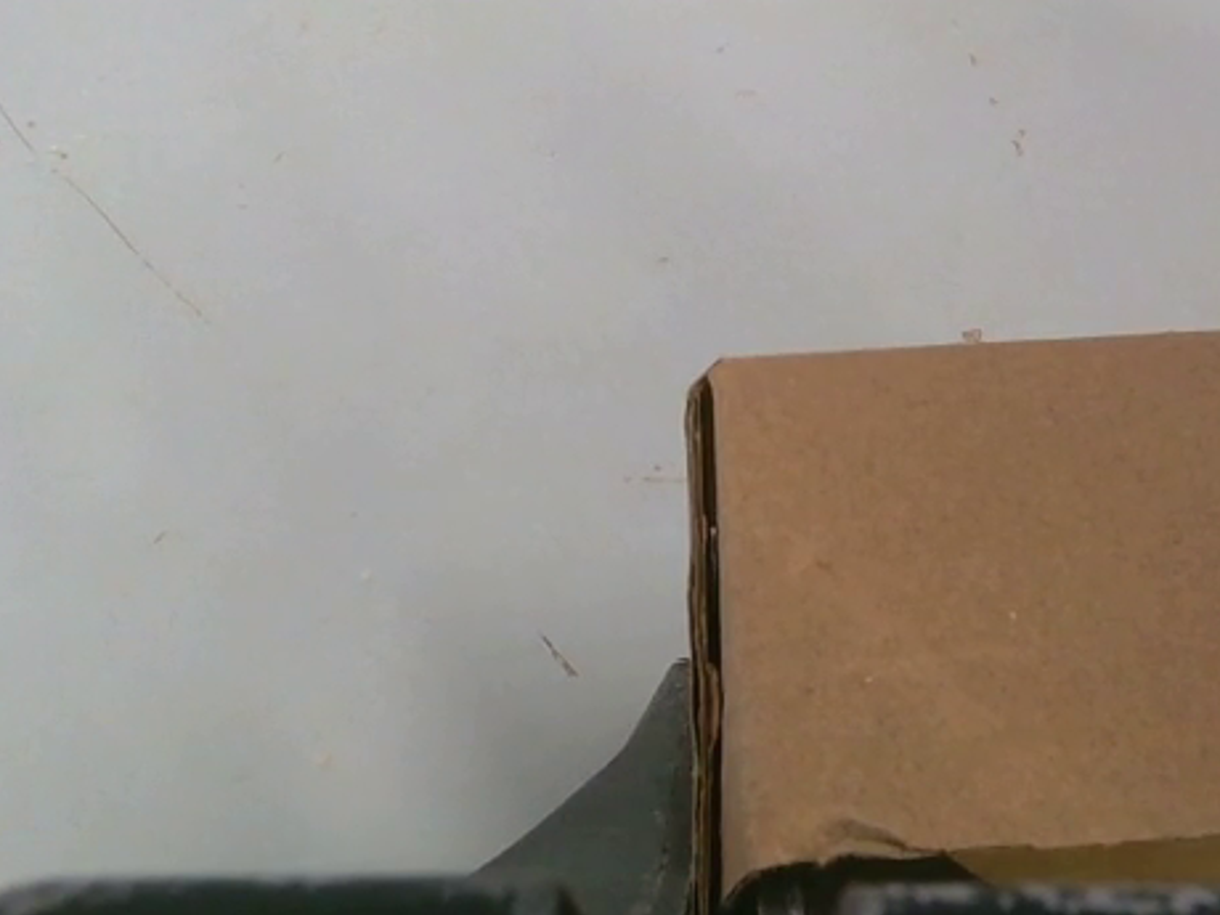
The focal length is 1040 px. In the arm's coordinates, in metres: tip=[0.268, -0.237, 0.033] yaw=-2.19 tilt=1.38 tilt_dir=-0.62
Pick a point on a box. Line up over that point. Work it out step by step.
Box: at (1144, 606)
Going straight down, the gripper lands at: (723, 666)
Offset right in the picture ≈ 0.037 m
Offset up in the picture ≈ -0.019 m (as if seen from straight overhead; perspective puts the point's pixel above the landing spot)
Picture right, in the arm's axes = (cos(yaw), sin(yaw)) = (cos(-2.19), sin(-2.19)) = (-0.580, -0.814)
Picture up, in the arm's axes = (-sin(yaw), cos(yaw)) = (0.814, -0.580)
Move = offset right × picture right + offset up × picture up = 0.037 × (-0.580, -0.814) + (-0.019) × (0.814, -0.580) = (-0.037, -0.019) m
New position = tip + move = (0.268, -0.237) + (-0.037, -0.019) = (0.231, -0.256) m
Length of the move = √((-0.037)² + (-0.019)²) = 0.042 m
Lined up already (within 0.02 m)? 0.042 ≥ 0.02, so no
